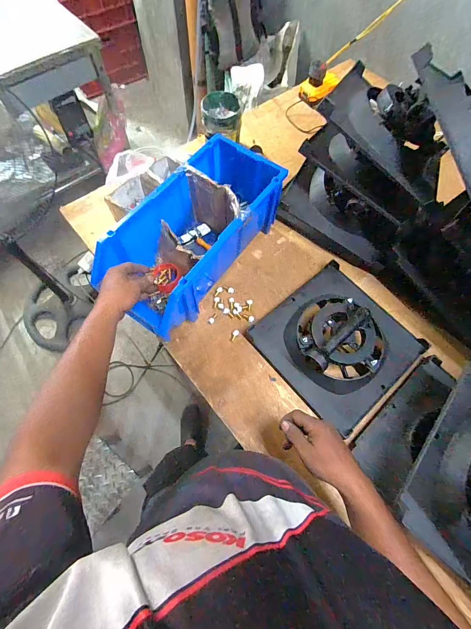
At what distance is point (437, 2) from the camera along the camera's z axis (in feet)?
2.82

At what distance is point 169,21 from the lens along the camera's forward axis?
1570 mm

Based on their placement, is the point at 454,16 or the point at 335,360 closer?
the point at 335,360

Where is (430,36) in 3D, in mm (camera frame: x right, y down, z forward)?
(609, -868, 918)

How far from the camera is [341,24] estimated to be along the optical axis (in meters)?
1.08

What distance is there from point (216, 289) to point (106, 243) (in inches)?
10.38

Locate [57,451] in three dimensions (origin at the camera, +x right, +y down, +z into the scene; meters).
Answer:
(-0.206, 0.159, 0.340)

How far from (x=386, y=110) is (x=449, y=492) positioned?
66.3 centimetres

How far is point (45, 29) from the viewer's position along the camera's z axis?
4.620 ft

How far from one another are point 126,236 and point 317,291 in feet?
1.48

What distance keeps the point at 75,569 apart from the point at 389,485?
55.4cm

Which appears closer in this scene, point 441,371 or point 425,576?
point 425,576

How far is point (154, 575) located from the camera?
19.2 centimetres

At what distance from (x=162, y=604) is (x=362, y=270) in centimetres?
74.6

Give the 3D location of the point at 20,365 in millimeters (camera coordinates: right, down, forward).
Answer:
(-1049, 247, 1431)

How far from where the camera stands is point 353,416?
0.60 metres

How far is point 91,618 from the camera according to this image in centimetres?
16.7

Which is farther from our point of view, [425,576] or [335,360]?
[335,360]

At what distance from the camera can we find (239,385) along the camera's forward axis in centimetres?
63.8

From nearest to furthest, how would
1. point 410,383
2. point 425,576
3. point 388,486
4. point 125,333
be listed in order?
point 425,576 → point 388,486 → point 410,383 → point 125,333

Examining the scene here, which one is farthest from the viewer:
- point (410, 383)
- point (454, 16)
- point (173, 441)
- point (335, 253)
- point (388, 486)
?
point (173, 441)

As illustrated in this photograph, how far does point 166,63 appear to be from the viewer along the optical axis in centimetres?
177.1

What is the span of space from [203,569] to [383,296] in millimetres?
692
